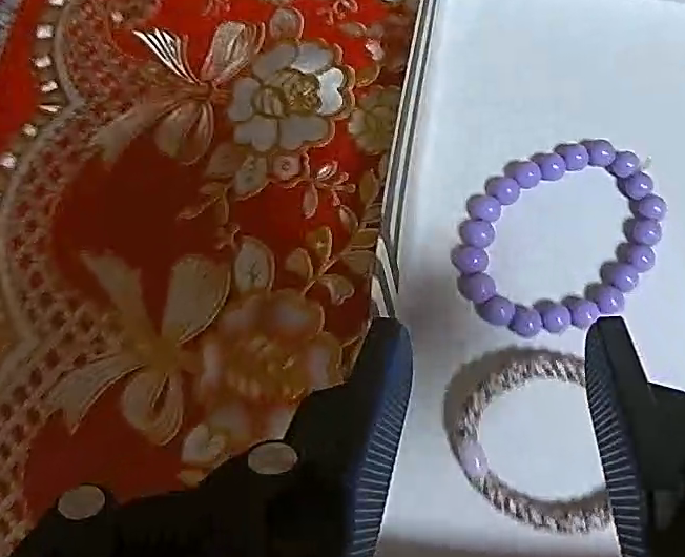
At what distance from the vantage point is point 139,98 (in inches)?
10.14

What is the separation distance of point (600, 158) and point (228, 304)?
0.14m

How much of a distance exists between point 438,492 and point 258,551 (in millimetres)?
127

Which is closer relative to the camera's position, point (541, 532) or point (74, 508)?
point (74, 508)

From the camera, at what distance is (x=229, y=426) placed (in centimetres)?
21.2

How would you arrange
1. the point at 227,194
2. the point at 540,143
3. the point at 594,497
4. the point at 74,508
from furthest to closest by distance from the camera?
1. the point at 227,194
2. the point at 540,143
3. the point at 594,497
4. the point at 74,508

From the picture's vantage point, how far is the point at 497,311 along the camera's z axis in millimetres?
196

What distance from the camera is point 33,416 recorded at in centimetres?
22.7

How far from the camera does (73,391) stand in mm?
227

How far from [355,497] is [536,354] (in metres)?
0.13

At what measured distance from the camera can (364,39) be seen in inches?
9.61

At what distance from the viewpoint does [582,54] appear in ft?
0.72

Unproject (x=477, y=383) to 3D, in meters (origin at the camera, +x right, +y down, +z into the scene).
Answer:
(0.041, 0.033, 0.196)

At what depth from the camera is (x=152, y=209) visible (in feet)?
0.79

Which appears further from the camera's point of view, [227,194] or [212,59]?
[212,59]

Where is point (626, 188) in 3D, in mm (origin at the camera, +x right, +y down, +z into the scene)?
(96, -29, 202)

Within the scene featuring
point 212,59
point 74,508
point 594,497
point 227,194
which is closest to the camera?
point 74,508

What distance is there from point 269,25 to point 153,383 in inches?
5.87

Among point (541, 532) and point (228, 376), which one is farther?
point (228, 376)

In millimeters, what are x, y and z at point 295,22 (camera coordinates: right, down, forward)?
(-23, -104, 253)

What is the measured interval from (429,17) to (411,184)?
0.06 metres

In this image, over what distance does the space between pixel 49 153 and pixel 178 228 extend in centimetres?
7.9

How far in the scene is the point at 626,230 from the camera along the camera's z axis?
0.20 meters
